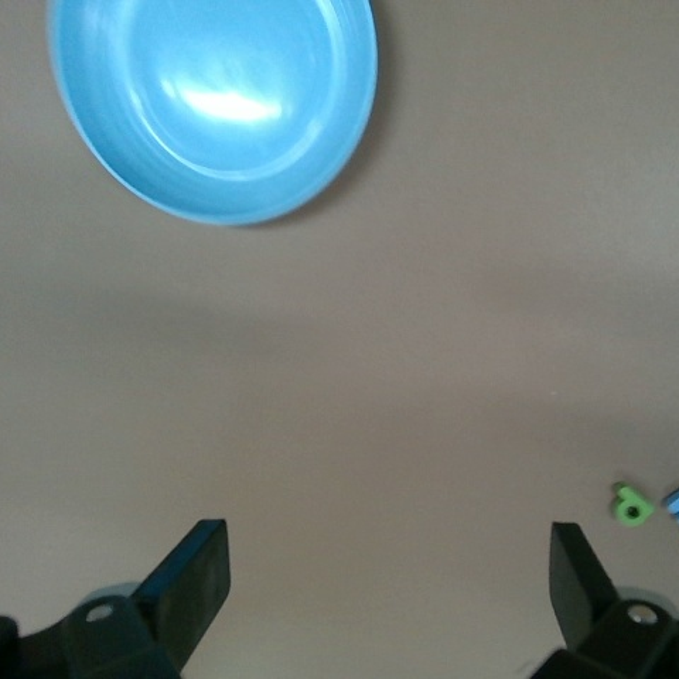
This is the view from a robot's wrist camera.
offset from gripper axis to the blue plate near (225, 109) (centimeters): left by 12; up by 20
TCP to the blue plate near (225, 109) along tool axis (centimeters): 21
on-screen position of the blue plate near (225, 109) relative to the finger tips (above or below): above
